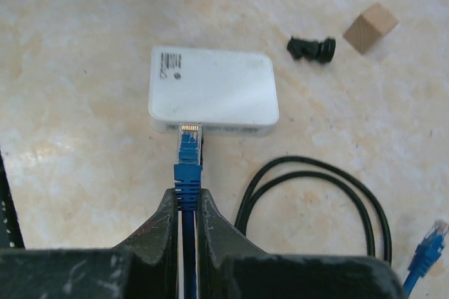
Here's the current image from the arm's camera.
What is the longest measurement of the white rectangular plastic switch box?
I'd guess 0.102 metres.
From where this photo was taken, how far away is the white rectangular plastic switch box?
I'd say 0.223 metres.
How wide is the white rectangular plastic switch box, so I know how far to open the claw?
Best guess: 0.071 metres.
